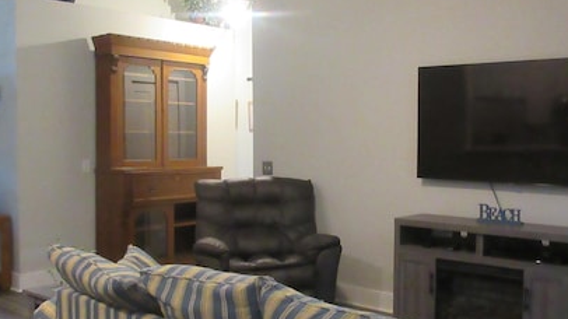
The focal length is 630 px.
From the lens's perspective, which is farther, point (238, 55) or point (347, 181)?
point (238, 55)

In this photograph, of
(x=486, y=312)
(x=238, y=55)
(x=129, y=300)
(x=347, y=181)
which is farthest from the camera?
(x=238, y=55)

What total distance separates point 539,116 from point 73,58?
397 centimetres

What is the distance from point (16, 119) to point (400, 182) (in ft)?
10.6

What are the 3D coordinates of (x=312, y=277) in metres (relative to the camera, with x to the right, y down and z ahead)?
(0.20, 0.82, 4.33)

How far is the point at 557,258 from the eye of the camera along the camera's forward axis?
350cm

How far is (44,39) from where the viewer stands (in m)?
5.46

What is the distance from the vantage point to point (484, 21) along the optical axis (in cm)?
414

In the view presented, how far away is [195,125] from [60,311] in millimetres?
4003

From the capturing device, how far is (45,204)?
5513 mm

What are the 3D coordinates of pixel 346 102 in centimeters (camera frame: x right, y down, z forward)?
(48, -44, 488)

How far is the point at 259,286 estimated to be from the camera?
1.80m

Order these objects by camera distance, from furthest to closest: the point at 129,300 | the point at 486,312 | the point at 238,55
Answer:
the point at 238,55 > the point at 486,312 > the point at 129,300

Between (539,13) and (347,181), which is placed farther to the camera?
(347,181)

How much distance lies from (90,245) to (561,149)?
4.15 metres

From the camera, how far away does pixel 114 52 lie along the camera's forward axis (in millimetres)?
5538

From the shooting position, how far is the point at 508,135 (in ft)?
13.1

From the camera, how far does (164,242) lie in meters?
5.83

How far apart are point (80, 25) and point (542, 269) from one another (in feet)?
14.3

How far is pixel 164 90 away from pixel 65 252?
12.0 ft

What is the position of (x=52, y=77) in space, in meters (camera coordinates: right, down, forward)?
(-2.02, -0.71, 5.54)

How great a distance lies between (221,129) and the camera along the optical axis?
6.95 meters

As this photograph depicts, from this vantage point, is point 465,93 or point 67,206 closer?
point 465,93
